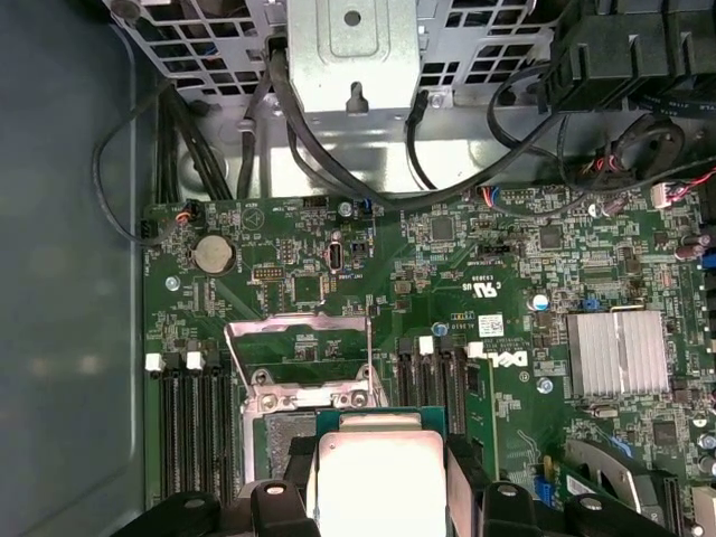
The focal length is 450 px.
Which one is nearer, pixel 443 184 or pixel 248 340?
pixel 248 340

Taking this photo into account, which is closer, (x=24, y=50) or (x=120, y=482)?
(x=24, y=50)

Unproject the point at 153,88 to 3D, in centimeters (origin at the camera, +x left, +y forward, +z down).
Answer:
(10.6, 23.2, -9.7)

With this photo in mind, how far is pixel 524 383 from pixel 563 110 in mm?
135

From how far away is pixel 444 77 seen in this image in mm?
245

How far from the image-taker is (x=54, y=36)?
0.589ft

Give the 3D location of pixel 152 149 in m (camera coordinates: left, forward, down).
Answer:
(0.118, 0.256, -0.072)

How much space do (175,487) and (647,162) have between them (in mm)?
307

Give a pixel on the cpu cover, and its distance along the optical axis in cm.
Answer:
[276,326], 23.4 cm

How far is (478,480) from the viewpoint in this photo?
0.116 meters

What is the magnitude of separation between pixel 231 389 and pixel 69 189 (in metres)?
0.120

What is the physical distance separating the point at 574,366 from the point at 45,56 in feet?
0.907

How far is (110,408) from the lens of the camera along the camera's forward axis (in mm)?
206

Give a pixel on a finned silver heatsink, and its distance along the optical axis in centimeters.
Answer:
(614, 354), 22.4 centimeters

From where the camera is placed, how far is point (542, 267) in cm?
23.8

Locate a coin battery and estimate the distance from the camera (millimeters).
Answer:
[212,251], 234 millimeters

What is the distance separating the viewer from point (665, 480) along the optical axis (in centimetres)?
22.3

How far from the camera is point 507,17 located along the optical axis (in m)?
0.195

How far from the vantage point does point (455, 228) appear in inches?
9.46
